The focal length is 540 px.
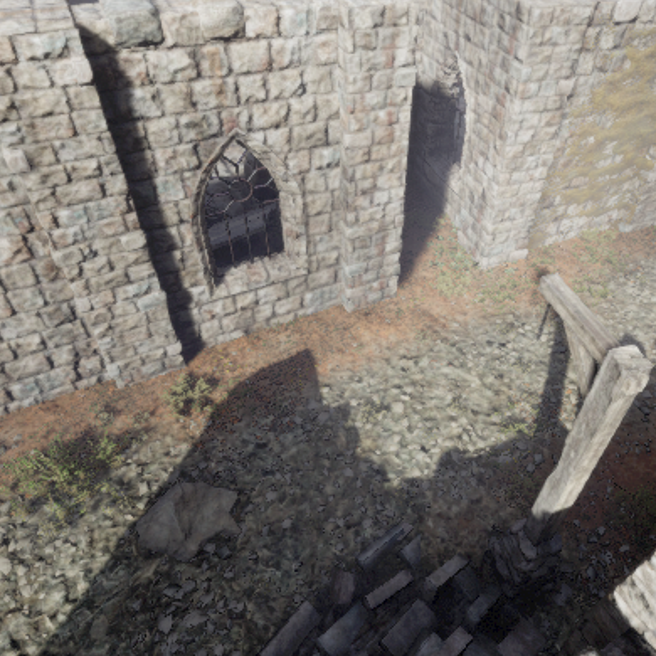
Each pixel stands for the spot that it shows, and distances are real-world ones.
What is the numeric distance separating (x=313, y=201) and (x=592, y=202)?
7882 millimetres

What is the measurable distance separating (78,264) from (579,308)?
766 centimetres

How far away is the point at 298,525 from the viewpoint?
8.85 meters

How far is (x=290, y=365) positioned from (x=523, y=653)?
21.7ft

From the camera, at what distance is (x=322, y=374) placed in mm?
11214

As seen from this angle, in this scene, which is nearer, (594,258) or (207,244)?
(207,244)

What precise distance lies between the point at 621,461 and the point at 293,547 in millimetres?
5898

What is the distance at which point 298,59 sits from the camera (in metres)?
8.67

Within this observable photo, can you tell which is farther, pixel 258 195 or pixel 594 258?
pixel 258 195

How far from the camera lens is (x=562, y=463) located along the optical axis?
5832 millimetres

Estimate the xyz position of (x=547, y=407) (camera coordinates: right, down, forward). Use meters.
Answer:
(4.35, 1.57, 10.13)

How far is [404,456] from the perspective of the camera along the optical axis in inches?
379

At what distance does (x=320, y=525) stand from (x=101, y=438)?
4.42m

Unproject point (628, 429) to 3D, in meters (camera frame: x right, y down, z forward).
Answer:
(5.73, 1.94, 9.61)

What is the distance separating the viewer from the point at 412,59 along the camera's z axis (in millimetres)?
9013

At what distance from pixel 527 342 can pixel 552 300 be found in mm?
6341

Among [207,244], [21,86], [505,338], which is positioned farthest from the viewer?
[505,338]

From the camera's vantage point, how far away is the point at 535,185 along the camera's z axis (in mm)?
12086

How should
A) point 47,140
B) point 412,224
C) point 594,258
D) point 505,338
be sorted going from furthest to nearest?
1. point 412,224
2. point 594,258
3. point 505,338
4. point 47,140

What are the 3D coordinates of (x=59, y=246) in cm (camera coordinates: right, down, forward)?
(-404, -127, 888)

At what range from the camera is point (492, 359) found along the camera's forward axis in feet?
36.7

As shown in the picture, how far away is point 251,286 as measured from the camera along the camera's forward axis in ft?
37.2

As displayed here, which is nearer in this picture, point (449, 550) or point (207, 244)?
point (449, 550)
